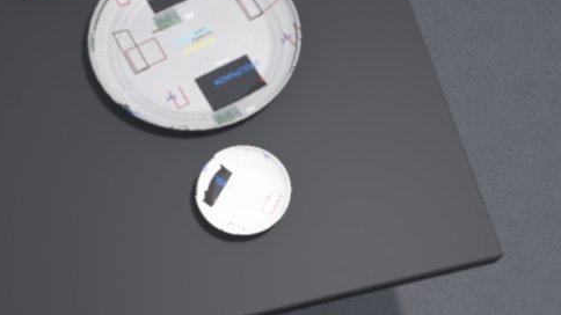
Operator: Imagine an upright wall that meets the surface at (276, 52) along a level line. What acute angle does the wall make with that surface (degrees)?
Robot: 67°
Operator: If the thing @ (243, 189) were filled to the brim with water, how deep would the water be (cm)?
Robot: 2 centimetres
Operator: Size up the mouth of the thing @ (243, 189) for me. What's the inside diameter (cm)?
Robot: 9 centimetres
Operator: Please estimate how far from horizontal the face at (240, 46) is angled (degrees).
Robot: 0°
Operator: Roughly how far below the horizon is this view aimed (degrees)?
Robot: 66°
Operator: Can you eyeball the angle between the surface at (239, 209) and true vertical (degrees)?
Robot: 90°
